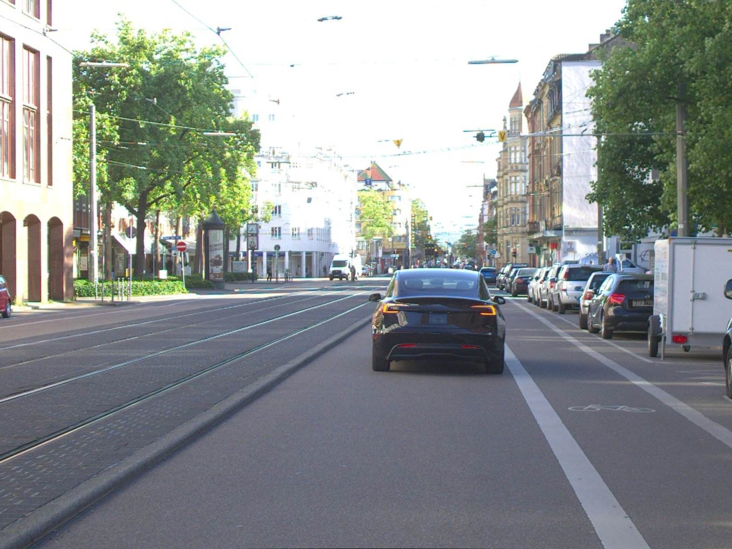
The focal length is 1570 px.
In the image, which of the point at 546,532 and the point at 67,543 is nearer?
the point at 67,543

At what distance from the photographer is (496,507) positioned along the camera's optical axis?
10.2 metres

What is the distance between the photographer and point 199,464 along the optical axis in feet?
39.6

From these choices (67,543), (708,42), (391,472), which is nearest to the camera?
(67,543)

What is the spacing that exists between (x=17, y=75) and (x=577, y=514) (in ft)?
175

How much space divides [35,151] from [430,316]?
43680mm

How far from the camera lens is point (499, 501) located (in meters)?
10.4

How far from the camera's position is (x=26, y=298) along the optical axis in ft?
201

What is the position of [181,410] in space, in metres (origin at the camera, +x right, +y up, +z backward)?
(-1.86, -1.36, -15.78)

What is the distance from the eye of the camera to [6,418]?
593 inches

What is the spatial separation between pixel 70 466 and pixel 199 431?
2472mm

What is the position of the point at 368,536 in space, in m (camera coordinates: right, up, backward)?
(0.01, -1.47, -8.86)

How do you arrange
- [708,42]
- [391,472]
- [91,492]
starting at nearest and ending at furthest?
[91,492] → [391,472] → [708,42]

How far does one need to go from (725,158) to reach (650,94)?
20.9 feet

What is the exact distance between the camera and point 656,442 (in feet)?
46.1

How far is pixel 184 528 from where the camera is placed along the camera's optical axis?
907 cm

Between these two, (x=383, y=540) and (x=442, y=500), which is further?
(x=442, y=500)

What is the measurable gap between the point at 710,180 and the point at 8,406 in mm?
39492

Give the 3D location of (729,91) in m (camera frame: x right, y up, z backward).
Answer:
(9.59, 4.80, -41.31)

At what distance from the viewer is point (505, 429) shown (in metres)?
15.1

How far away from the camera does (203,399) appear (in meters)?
17.0

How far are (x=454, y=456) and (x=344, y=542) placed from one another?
13.6ft

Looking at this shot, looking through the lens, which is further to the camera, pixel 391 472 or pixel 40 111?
pixel 40 111
